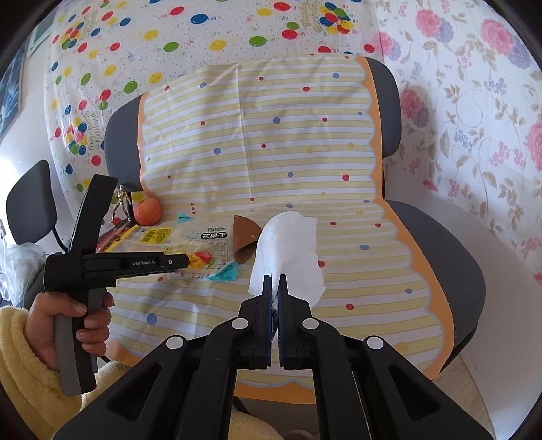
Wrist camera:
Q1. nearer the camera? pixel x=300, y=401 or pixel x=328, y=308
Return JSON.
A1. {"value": "pixel x=300, y=401"}

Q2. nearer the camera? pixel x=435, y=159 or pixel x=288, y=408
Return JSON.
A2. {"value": "pixel x=288, y=408"}

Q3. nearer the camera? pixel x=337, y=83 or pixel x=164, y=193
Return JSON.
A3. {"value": "pixel x=337, y=83"}

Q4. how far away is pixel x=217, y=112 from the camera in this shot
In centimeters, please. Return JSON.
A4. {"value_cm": 37.4}

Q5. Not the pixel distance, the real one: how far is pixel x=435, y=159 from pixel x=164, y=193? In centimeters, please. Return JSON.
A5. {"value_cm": 79.8}

